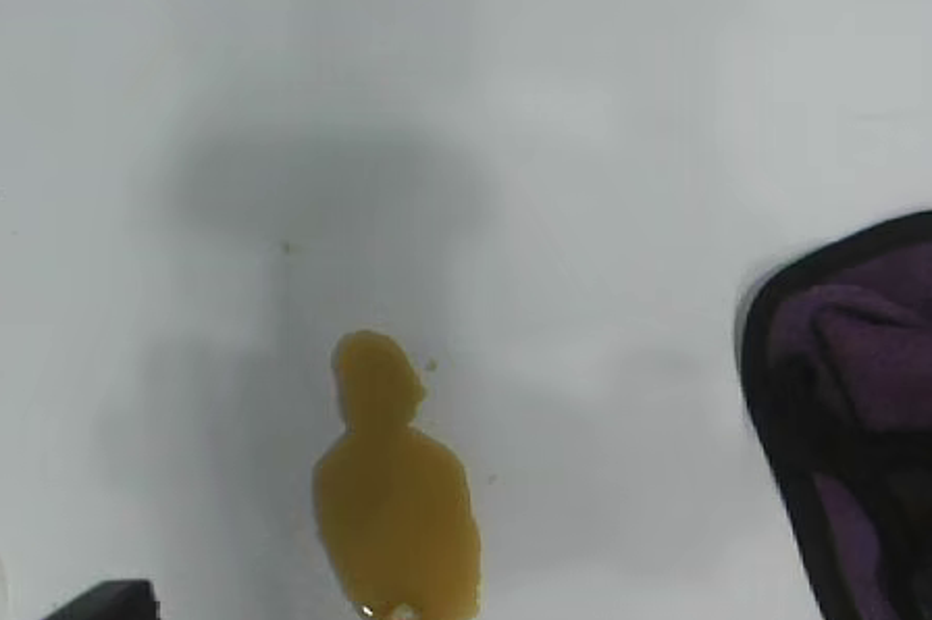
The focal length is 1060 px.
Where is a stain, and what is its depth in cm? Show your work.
Position in the image: (400, 535)
Edge pixels: (315, 502), (464, 471)
Size in the image = sqrt((464 - 315)**2 + (502 - 471)**2) = 152 px
Real size ~ 4.4 cm
Depth = focal length * real size / size in the image = 1060 * 4.4 / 152 = 30.7 cm
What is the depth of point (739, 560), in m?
0.267
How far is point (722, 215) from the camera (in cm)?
28.1
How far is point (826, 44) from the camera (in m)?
0.280
